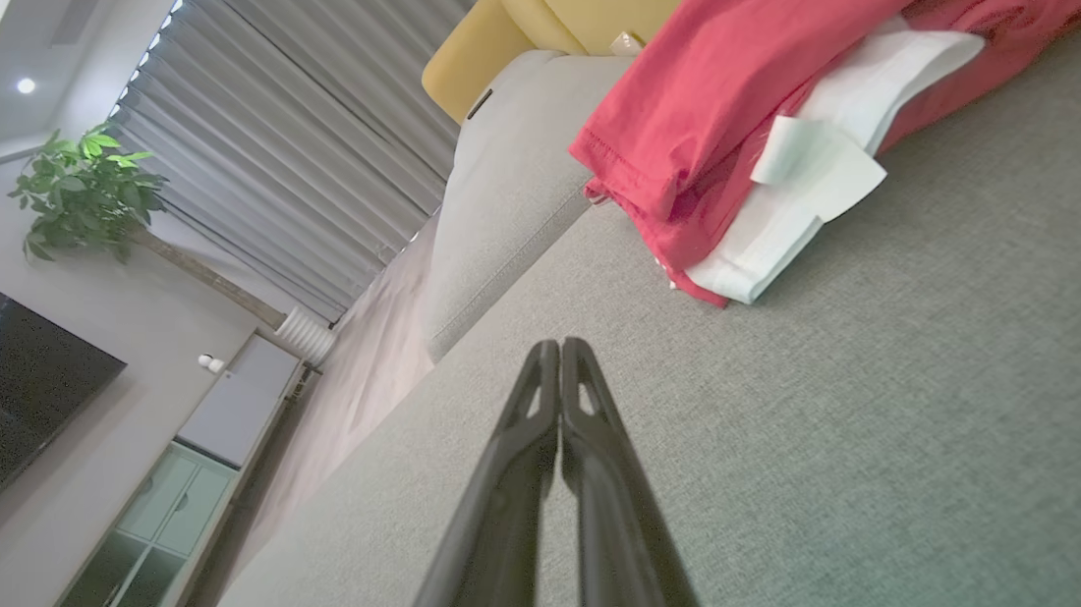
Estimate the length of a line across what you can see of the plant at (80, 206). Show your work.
Physical size ≈ 77.5 cm
Edges: (40, 258), (124, 150)
Apparent size = √((124 − 40)² + (258 − 150)²) = 137 px
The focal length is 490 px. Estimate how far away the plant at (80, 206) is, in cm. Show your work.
Distance = focal length × physical size / apparent size = 490 × 77.5 / 137 = 277.2 cm
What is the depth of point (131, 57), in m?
3.06
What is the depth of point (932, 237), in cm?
16.6
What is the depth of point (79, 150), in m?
2.68
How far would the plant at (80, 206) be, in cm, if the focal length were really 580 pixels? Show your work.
Distance = focal length × physical size / apparent size = 580 × 77.5 / 137 = 328.1 cm
